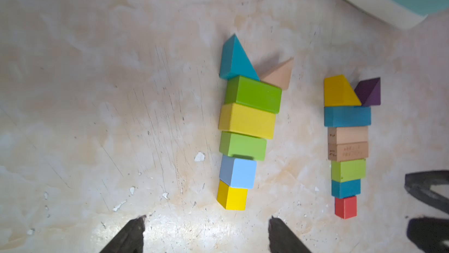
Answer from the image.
From the camera's angle, does the yellow cube near [232, 196] head right if it's pushed away from the red cube near [346, 207]? Answer: no
Between the teal wedge near [235, 59] and the red cube near [346, 207], which has the larger pixel column number, counting from the image's left edge: the red cube near [346, 207] or the teal wedge near [235, 59]? Answer: the red cube
To centre the purple wedge near [370, 92] in the photo, should the camera be panned right or left? Answer: right
Suppose the tan wedge near [280, 74] leans over sideways onto the purple wedge near [370, 92]. Which side of the tan wedge near [280, 74] should be propped, left or right, camera's view? Answer: right
